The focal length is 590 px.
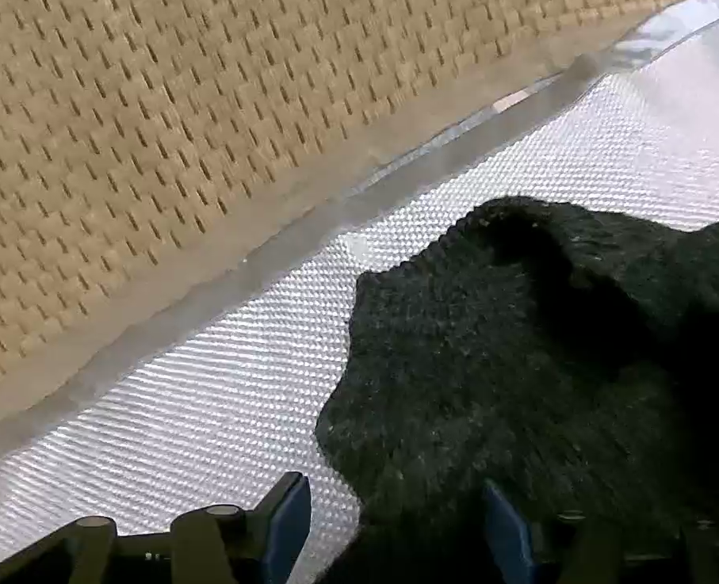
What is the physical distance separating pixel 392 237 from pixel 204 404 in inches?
4.74

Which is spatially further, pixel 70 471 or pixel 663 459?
pixel 70 471

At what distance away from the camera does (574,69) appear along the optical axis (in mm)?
344

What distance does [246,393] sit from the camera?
10.23 inches

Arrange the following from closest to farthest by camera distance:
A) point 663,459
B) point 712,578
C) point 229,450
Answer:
point 712,578, point 663,459, point 229,450

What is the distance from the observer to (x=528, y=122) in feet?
1.054

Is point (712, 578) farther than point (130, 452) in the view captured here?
No

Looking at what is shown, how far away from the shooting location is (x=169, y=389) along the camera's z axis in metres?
0.275

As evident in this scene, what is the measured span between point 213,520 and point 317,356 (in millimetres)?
164

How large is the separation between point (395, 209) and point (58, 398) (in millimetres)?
212

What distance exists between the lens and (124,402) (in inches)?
11.03

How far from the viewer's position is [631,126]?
0.296 m

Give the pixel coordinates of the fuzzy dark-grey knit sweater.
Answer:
[524,362]

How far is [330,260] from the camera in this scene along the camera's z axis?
0.294 meters

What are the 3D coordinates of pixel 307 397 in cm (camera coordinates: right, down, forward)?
(-2.2, 4.5, 25.0)

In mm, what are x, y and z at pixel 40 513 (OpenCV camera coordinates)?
(-163, 105, 251)

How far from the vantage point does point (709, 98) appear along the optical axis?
0.292 metres

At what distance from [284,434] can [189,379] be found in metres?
0.063
